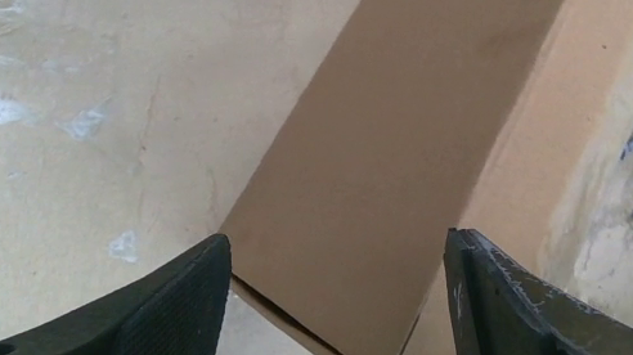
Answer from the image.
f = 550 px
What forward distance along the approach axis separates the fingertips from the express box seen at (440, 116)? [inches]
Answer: Around 3.2 in.
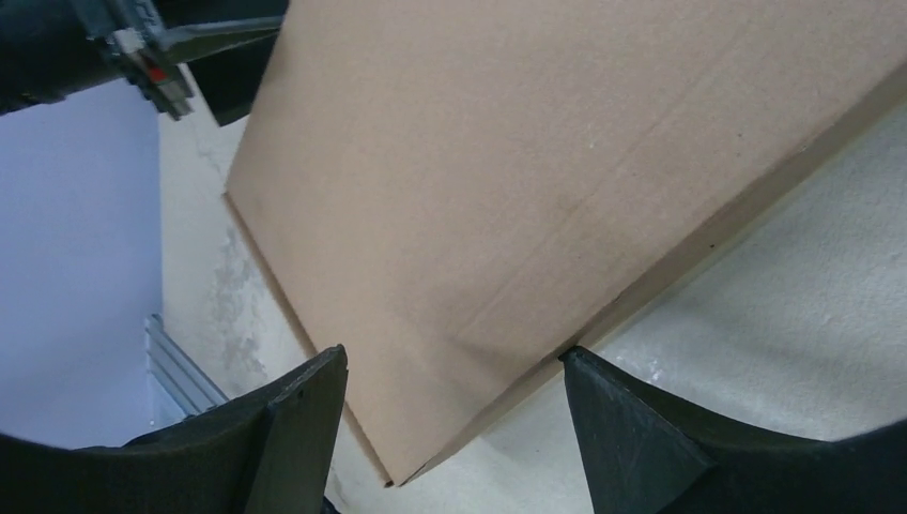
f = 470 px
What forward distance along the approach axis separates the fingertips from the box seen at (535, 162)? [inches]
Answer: Around 1.0 in.
